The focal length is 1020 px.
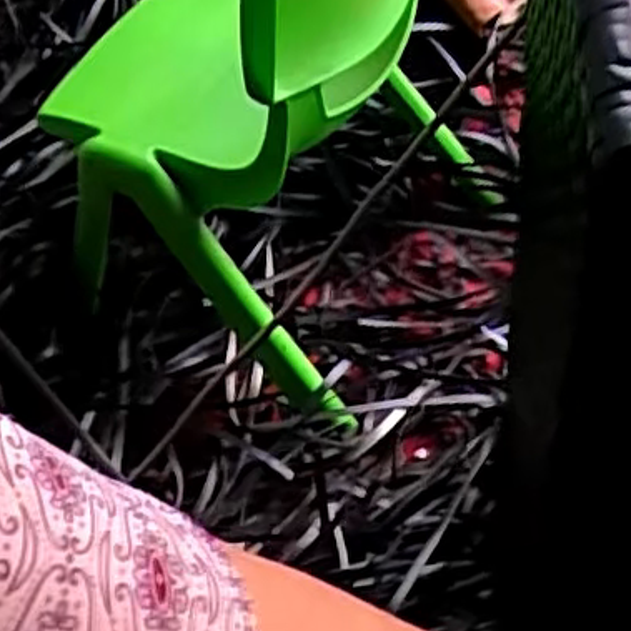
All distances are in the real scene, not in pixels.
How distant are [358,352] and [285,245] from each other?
19.4 cm

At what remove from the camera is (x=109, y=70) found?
3.346 feet

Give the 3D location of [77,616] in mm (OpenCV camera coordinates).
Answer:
(-49, 61, 209)

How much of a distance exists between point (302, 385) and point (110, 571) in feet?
2.43

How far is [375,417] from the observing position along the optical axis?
3.093 ft

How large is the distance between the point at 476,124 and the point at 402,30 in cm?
47.0

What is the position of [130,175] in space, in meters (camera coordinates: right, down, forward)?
(-0.160, -0.121, 0.875)

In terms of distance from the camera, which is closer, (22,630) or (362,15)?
(22,630)

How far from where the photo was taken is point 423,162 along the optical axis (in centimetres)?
118.4

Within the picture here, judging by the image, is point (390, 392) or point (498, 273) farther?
point (498, 273)

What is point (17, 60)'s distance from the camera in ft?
4.44

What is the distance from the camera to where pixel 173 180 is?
880mm

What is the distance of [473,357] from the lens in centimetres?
102.6

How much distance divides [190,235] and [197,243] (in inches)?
0.56

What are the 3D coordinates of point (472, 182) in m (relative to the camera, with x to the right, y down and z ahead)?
(0.176, -0.151, 1.159)

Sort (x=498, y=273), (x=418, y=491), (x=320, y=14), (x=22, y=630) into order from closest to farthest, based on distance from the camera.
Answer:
1. (x=22, y=630)
2. (x=320, y=14)
3. (x=418, y=491)
4. (x=498, y=273)

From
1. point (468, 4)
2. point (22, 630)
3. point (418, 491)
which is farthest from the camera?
point (468, 4)

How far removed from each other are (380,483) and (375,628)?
634 mm

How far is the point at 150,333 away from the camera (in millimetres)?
1012

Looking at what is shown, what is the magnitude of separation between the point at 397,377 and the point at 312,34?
1.287ft

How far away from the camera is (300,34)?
2.345 feet

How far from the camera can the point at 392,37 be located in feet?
2.69
